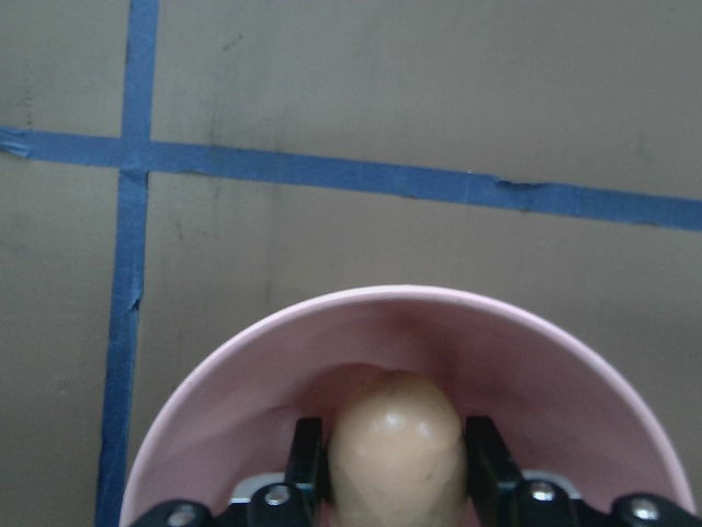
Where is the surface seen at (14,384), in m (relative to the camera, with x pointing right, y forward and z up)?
(-0.121, 0.179, -0.043)

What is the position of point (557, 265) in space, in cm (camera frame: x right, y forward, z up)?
(6.5, 16.4, -0.1)

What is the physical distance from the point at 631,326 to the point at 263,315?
12.1 centimetres

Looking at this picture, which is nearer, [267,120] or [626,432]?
[626,432]

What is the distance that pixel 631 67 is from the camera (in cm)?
16.0

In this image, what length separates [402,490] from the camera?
131mm

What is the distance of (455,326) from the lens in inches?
5.30

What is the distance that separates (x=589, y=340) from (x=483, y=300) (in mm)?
75

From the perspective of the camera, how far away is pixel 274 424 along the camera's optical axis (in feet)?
0.520

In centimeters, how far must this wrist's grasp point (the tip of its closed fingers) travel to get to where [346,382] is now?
2.5

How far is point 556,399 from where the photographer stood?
135 mm

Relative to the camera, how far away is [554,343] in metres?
0.113

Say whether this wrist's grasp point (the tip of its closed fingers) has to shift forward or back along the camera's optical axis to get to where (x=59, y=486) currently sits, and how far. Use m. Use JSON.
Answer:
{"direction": "forward", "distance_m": 0.020}

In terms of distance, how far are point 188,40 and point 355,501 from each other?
0.151 m

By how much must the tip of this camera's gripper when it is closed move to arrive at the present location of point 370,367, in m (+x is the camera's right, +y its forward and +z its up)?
(-0.007, 0.000, 0.025)

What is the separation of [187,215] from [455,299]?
0.102 m

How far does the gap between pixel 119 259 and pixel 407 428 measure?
11.2 cm

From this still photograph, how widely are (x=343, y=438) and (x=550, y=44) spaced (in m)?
0.136

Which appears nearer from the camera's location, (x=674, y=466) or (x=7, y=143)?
(x=674, y=466)

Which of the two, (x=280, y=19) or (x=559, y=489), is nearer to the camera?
(x=559, y=489)

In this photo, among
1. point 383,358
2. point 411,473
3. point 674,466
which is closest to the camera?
point 674,466

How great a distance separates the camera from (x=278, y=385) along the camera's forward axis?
5.90 inches

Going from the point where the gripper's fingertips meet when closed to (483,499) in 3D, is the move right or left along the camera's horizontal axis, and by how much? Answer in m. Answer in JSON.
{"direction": "right", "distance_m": 0.022}

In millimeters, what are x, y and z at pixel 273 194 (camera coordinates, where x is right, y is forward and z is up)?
(-27, 169, 23)

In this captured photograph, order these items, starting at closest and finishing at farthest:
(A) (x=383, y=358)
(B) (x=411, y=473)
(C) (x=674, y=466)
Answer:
(C) (x=674, y=466) → (B) (x=411, y=473) → (A) (x=383, y=358)

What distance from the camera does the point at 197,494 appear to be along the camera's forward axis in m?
0.138

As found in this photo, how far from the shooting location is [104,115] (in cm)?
17.1
